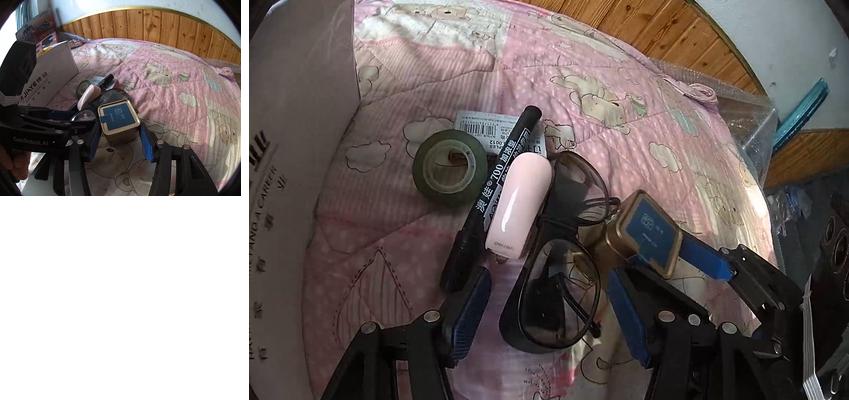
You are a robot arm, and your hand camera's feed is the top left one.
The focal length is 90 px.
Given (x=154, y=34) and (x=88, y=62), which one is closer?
(x=88, y=62)

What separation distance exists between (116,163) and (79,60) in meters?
0.403

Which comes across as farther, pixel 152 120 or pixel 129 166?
pixel 152 120

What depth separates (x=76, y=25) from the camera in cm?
50.0

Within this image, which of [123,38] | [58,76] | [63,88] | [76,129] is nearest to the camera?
[76,129]

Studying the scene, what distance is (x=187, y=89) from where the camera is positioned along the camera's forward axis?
200 mm

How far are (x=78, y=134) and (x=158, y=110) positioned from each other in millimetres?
146

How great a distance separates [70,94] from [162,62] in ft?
1.054

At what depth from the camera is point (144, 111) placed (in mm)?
172

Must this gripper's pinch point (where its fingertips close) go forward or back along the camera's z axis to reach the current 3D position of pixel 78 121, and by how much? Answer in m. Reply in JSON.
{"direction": "back", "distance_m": 0.022}

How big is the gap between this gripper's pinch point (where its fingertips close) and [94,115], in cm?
5.0

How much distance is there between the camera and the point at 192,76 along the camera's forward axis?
235 millimetres

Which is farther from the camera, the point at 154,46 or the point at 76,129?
the point at 154,46

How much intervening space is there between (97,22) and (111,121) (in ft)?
2.084

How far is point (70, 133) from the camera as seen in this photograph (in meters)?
0.087

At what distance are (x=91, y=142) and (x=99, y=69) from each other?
25.5cm

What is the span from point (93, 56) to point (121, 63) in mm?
162

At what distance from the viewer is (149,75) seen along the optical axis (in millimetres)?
244

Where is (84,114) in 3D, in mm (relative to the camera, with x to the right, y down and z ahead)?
(-59, 26, 152)

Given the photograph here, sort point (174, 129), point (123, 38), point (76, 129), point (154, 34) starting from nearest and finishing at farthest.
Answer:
point (76, 129)
point (174, 129)
point (154, 34)
point (123, 38)

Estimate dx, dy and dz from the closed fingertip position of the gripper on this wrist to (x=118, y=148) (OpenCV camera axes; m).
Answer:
(-0.002, 0.040, 0.003)

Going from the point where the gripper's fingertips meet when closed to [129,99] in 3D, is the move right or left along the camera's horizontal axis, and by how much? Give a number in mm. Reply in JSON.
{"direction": "right", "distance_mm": 20}

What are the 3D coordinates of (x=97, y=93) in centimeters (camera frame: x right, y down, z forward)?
(-4.0, -1.2, 16.7)

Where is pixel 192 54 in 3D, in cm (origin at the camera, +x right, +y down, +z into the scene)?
(37.6, -23.2, 32.3)

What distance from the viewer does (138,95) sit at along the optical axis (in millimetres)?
200

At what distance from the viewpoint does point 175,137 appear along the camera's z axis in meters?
0.131

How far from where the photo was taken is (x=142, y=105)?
0.600ft
